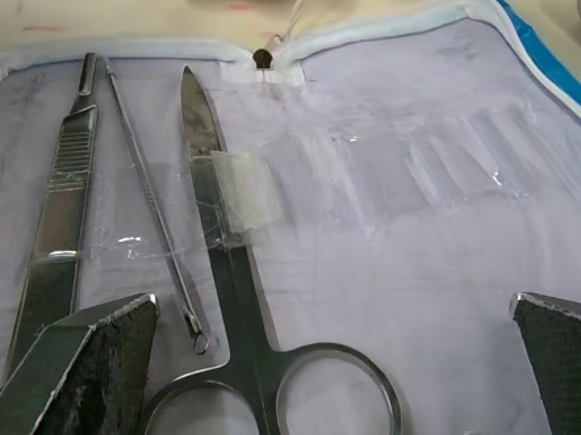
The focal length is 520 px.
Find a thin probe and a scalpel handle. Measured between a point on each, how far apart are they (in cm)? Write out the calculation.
Thin probe: at (155, 228), depth ≈ 11.7 cm
Scalpel handle: at (57, 238), depth ≈ 11.2 cm
Gap in the image plane ≈ 2.1 cm
Depth gap = 11.7 - 11.2 = 0.5 cm
Distance = √(gap in the image plane² + depth gap²) = √(2.1² + 0.5²) = 2.2 cm
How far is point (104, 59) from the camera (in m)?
0.163
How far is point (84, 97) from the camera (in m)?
0.147
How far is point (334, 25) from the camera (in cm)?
18.2
